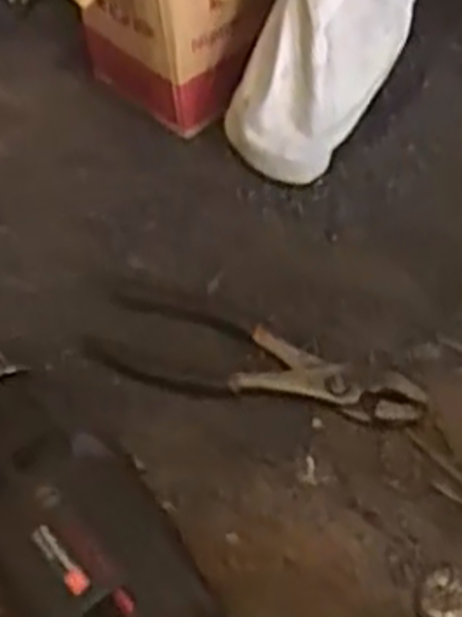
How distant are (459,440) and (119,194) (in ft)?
0.93

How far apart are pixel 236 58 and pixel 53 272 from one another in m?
0.18

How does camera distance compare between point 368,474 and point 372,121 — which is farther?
point 372,121

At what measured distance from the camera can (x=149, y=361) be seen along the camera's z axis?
606mm

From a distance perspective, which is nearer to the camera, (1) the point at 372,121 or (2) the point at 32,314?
(2) the point at 32,314

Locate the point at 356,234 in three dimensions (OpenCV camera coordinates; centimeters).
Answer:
(8.0, -4.7, 67.1)

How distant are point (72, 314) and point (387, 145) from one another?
0.25m

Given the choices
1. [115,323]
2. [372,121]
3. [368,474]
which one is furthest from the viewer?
[372,121]

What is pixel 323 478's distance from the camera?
1.862 feet

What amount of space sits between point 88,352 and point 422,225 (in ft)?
0.74

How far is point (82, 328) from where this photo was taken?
62.5 centimetres

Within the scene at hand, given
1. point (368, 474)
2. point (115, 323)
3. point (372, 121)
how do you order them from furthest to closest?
point (372, 121) → point (115, 323) → point (368, 474)

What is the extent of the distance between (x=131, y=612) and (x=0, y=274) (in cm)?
28.1

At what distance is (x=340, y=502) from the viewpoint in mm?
555

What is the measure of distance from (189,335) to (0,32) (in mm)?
318

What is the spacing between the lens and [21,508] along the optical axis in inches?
18.79

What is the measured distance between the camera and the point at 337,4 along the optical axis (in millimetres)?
602

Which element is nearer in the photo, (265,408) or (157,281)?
(265,408)

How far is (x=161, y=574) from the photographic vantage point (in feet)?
1.47

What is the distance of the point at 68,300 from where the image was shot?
64.3 cm

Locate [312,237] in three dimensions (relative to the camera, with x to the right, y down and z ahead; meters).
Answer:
(0.052, -0.044, 0.668)

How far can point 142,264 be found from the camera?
65.9 centimetres

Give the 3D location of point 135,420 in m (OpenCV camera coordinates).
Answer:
(-0.054, 0.064, 0.592)
